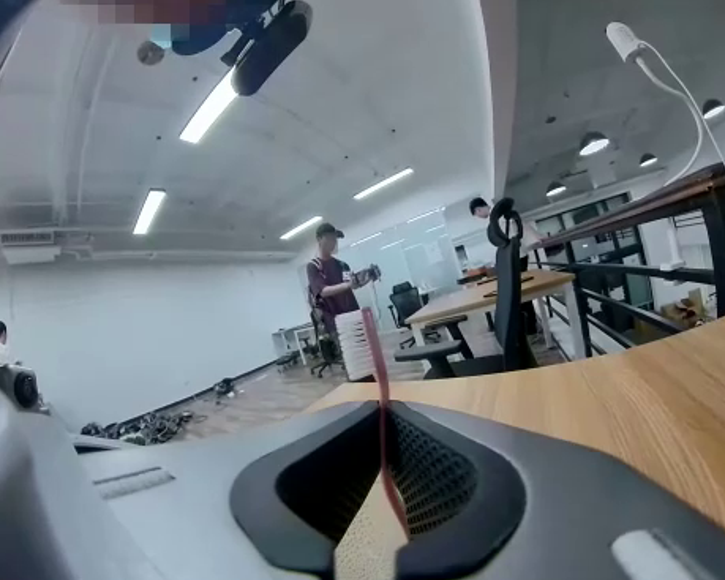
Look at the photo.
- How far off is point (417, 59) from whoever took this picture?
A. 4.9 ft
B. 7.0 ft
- B
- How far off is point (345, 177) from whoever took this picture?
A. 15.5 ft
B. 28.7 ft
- A
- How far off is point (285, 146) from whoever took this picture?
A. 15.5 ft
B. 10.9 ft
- B
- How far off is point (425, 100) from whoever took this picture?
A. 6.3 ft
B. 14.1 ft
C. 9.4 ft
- C
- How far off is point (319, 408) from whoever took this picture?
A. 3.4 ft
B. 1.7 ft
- B
